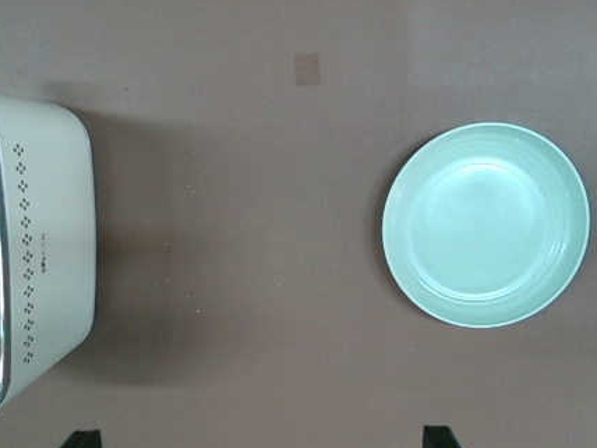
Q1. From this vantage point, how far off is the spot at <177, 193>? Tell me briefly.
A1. Roughly 54.2 cm from the viewpoint.

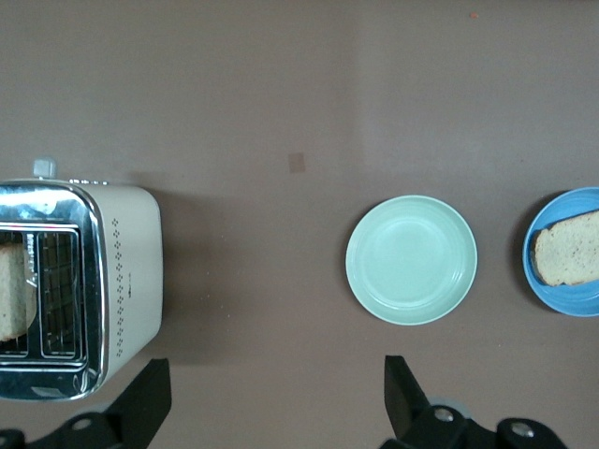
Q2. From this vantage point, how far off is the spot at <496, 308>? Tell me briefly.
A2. Roughly 57.5 cm from the viewpoint.

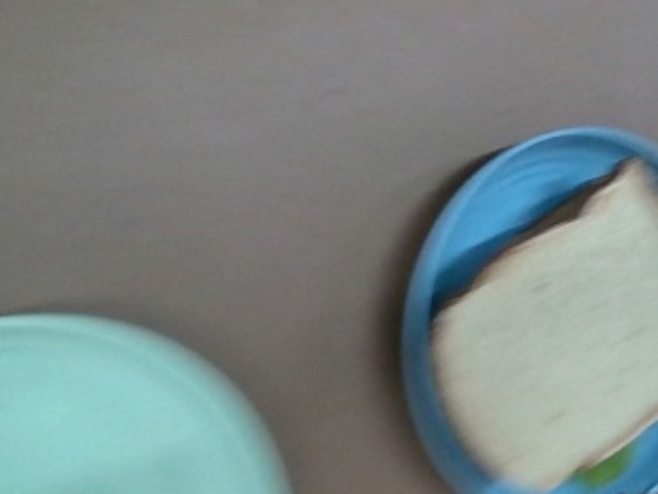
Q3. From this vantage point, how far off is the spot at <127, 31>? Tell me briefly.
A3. Roughly 34.8 cm from the viewpoint.

